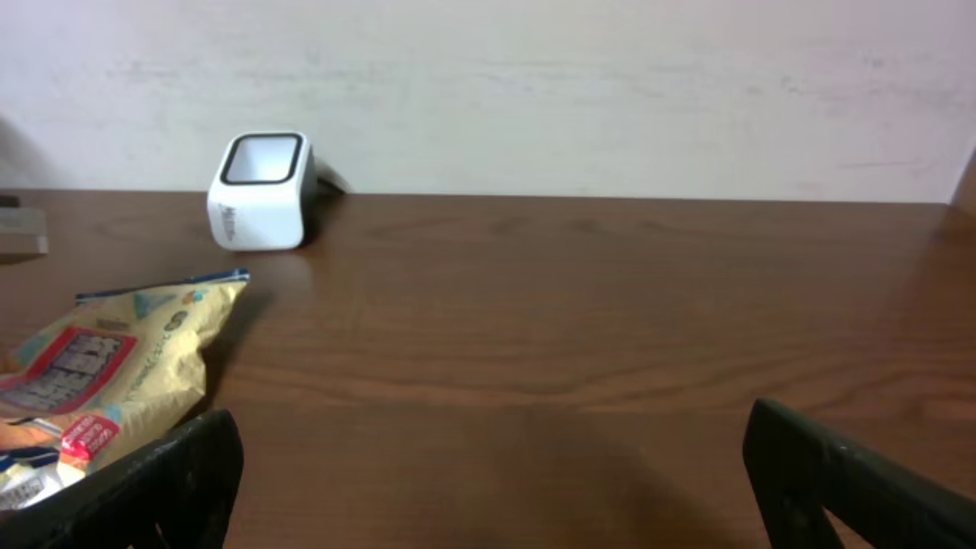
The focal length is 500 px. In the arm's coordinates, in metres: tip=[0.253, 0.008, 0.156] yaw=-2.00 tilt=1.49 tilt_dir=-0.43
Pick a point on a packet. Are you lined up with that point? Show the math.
Packet: at (102, 378)
Going straight down, the gripper lands: below the image
Offset right in the image: about -0.229 m
Offset up in the image: about 0.156 m
Image right, in the arm's axes = (cos(yaw), sin(yaw)) = (cos(-2.00), sin(-2.00)) = (-0.416, -0.909)
Image up, in the arm's axes = (-sin(yaw), cos(yaw)) = (0.909, -0.416)
Move = offset right * image right + offset up * image up = -0.229 * (-0.416, -0.909) + 0.156 * (0.909, -0.416) = (0.237, 0.143) m
Target = tip + move = (0.253, 0.008) + (0.237, 0.143) = (0.490, 0.151) m
Length of the move = sqrt(0.237^2 + 0.143^2) = 0.277 m
Lined up (within 0.02 m)? 0.277 >= 0.02, so no
